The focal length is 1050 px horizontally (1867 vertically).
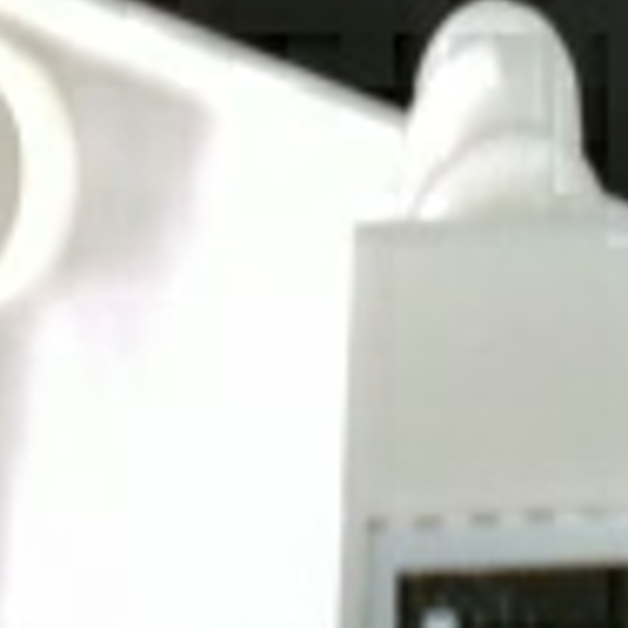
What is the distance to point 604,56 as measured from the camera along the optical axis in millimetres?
229

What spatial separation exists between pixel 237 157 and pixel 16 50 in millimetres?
46

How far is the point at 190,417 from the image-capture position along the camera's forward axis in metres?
0.240

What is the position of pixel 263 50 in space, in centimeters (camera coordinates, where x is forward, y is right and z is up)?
(23.4, -1.1, 3.3)

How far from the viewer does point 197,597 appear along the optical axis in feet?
0.795

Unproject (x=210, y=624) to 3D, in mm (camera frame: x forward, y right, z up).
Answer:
(242, -23, -39)

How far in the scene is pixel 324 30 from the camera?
233 mm

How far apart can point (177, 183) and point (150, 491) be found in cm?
3.9

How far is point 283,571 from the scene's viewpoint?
9.47 inches

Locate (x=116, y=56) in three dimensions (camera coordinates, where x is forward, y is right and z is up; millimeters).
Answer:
(218, -39, 29)

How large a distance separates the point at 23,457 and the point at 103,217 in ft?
0.114

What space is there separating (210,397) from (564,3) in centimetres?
9.3

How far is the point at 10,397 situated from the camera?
0.243 meters

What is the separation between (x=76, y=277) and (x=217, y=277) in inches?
1.19

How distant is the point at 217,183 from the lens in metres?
0.237

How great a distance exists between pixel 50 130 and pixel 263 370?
5.3 centimetres

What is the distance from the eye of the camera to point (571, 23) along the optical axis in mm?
230

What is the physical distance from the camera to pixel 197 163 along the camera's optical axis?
9.35 inches
